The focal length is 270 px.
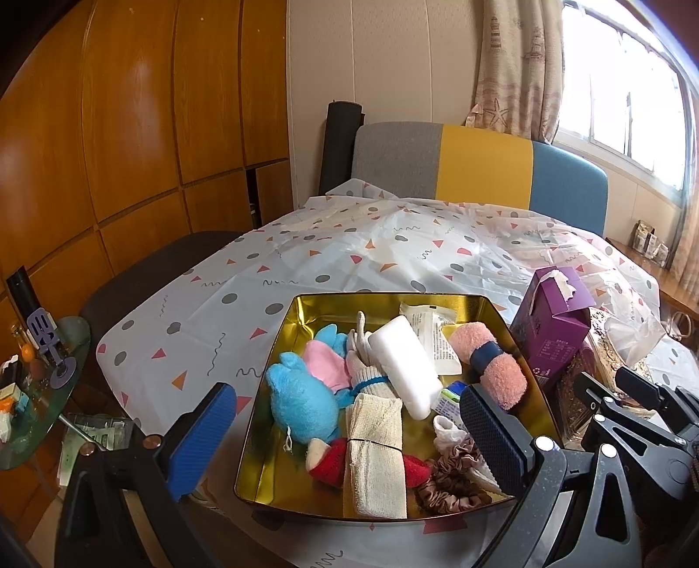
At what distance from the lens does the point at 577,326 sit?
20.5 centimetres

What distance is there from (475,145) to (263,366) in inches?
41.65

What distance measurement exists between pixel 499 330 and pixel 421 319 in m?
0.11

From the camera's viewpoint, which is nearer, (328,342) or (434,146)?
(328,342)

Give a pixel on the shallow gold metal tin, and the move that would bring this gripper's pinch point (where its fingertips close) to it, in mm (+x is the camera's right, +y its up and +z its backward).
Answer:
(284, 333), offset (-77, 0, -188)

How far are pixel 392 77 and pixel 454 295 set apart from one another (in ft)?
4.17

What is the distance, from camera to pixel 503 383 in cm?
23.7

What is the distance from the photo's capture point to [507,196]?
0.83 metres

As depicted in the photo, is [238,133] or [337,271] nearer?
[337,271]

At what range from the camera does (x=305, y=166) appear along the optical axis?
1.43 meters

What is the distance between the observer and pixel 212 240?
756mm

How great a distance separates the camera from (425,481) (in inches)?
7.14

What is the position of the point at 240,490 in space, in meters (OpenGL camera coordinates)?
(-0.083, -0.144, -0.160)

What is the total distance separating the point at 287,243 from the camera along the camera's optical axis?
645 mm

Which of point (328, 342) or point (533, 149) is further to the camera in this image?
point (533, 149)

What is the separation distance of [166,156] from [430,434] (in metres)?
1.13

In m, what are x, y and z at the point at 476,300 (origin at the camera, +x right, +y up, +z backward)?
(0.186, 0.007, -0.357)

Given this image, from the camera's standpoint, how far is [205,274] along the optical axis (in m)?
0.56
